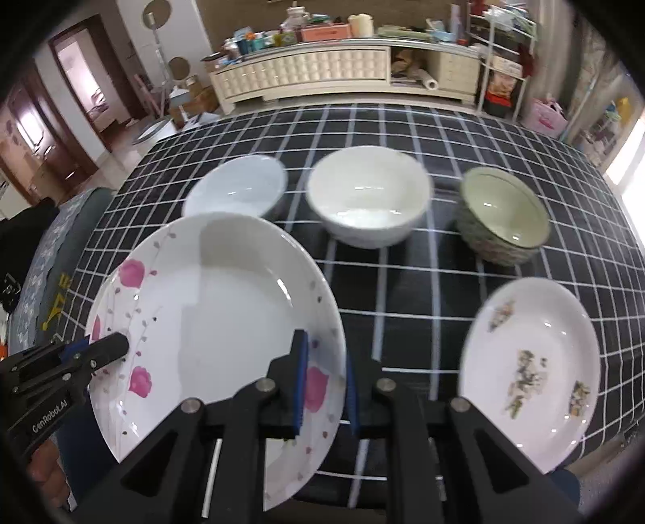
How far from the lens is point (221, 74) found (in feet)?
3.608

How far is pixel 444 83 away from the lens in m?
1.061

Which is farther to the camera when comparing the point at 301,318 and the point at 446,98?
the point at 446,98

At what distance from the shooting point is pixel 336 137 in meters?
0.336

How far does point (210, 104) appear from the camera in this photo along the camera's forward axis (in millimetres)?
1426

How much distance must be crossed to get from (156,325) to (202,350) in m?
0.043

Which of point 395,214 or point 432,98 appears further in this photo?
point 432,98

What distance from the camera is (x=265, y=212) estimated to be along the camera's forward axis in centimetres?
20.6

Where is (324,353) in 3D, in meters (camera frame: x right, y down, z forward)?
(0.000, 0.038, 0.112)

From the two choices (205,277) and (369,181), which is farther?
(369,181)

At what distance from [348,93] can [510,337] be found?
166.9 centimetres

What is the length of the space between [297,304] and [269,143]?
1.050 feet

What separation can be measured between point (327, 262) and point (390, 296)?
0.224ft

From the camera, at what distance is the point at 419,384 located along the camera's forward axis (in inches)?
6.83

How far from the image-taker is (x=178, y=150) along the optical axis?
412mm

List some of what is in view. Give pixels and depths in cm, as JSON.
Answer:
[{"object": "table", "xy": [403, 133], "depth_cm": 32.5}, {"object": "plain white bowl", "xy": [369, 198], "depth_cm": 24.8}, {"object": "long cream cabinet", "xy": [306, 73], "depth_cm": 113.5}, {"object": "pale bluish-white bowl", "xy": [238, 188], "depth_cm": 25.9}]

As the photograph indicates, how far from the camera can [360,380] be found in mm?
82

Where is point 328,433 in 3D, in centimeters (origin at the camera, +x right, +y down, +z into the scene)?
(0.2, 6.7, 8.8)
